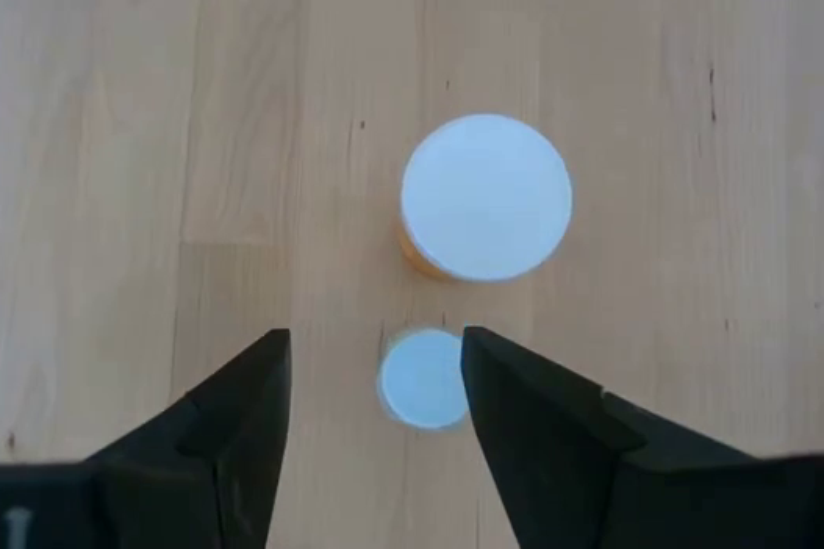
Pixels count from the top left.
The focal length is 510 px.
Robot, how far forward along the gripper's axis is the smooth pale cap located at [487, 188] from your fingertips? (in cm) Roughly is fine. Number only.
3
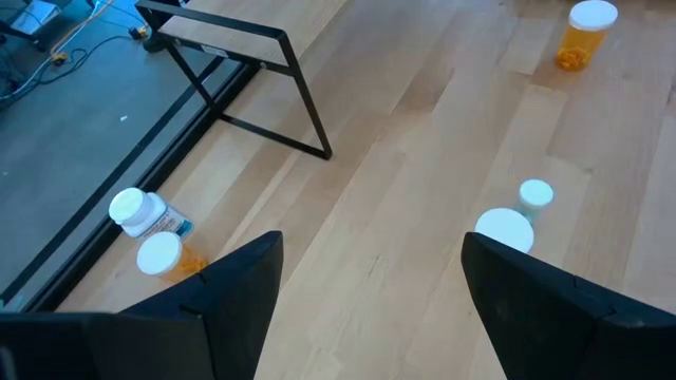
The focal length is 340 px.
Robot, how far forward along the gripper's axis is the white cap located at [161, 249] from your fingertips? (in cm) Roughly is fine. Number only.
21
